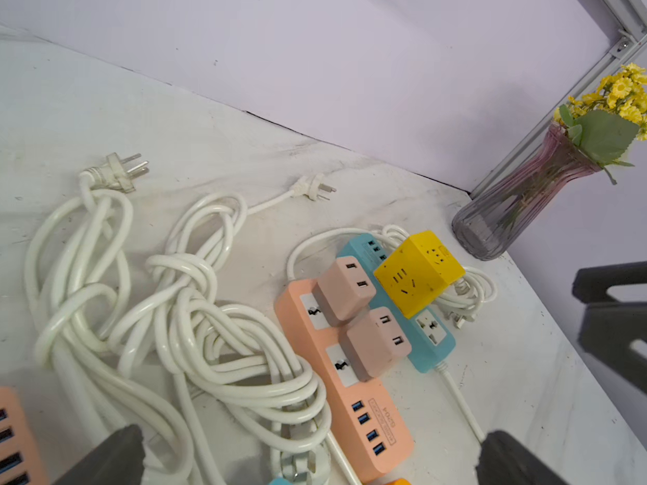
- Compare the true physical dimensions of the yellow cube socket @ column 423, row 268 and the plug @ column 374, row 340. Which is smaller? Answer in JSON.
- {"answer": "plug"}
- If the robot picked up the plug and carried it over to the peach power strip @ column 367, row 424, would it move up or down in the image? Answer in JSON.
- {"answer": "down"}
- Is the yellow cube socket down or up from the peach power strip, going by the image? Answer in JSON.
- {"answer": "up"}
